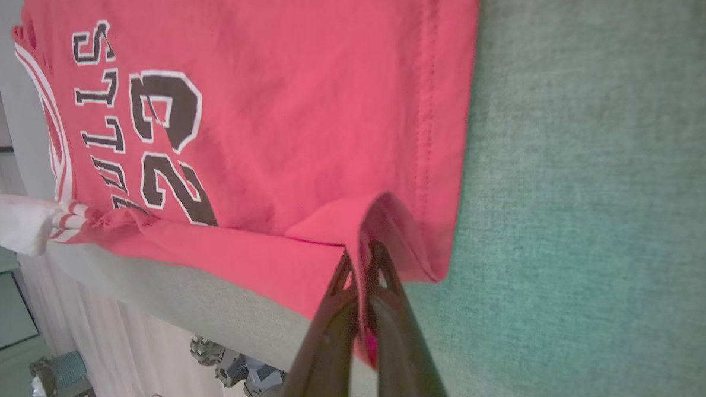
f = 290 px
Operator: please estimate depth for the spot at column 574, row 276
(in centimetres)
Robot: 9.8
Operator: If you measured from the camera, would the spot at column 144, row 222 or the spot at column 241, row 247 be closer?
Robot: spot at column 241, row 247
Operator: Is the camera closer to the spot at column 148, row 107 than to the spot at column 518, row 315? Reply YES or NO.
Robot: NO.
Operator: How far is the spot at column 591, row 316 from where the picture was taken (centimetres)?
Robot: 9.8
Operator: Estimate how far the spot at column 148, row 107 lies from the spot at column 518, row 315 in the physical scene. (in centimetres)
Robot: 23.4
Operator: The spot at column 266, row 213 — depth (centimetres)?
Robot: 16.2
